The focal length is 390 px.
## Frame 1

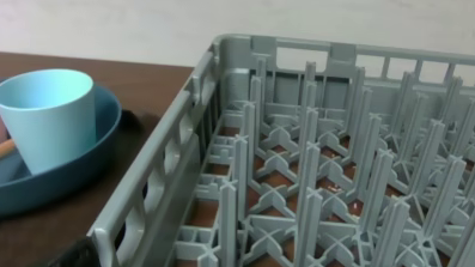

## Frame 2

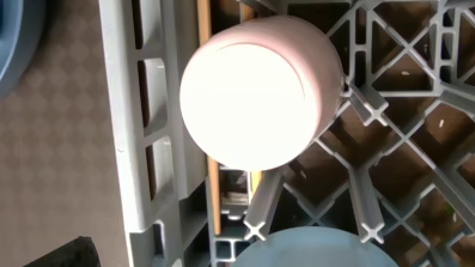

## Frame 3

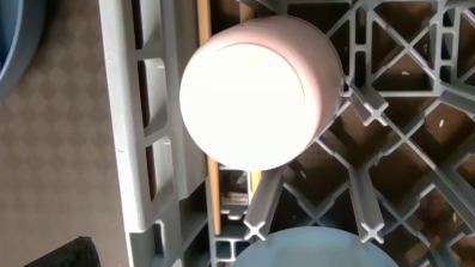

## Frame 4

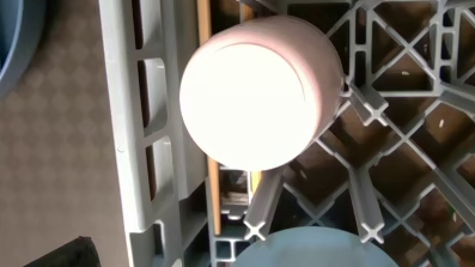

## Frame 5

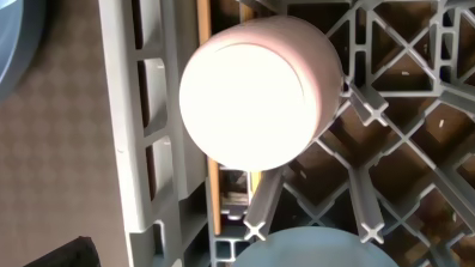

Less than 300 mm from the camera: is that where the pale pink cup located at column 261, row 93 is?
Yes.

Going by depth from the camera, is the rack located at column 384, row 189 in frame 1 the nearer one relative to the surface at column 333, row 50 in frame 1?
Yes.

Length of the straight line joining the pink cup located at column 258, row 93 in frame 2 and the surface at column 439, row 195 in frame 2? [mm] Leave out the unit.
172

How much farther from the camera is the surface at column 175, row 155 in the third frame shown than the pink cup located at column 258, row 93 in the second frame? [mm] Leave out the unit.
67

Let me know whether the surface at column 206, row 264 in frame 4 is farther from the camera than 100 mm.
Yes.

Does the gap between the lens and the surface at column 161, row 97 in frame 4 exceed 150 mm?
Yes.

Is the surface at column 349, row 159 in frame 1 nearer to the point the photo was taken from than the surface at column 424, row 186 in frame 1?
No.

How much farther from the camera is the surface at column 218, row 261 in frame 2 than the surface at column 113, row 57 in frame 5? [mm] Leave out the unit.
108

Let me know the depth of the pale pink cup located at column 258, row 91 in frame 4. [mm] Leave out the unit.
147

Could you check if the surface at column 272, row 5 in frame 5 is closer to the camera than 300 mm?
Yes.

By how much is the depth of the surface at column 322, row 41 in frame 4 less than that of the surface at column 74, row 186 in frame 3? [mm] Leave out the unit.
113

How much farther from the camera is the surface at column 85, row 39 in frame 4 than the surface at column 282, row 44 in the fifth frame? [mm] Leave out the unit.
131

